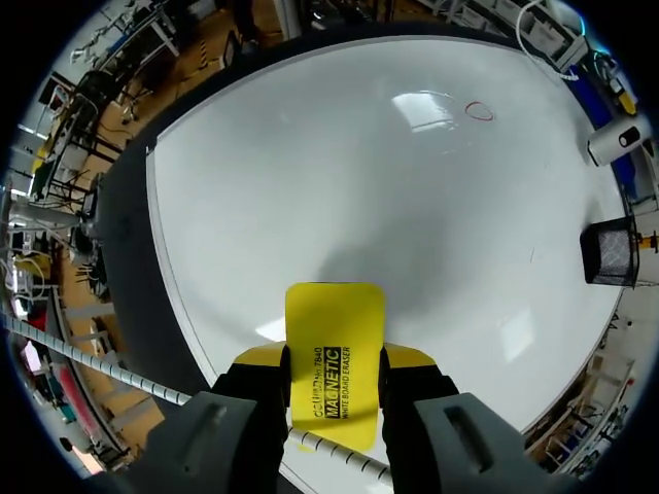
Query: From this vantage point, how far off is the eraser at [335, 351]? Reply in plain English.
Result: The eraser at [335, 351] sits 9.2 cm from the camera.
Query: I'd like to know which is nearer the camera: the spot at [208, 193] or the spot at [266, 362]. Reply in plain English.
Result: Comparing the spot at [208, 193] and the spot at [266, 362], the smaller distance from the camera belongs to the spot at [266, 362].
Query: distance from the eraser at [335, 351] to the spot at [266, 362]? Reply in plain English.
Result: Straight-line distance, the eraser at [335, 351] to the spot at [266, 362]: 3.2 cm.
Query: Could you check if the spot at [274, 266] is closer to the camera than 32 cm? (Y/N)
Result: Y
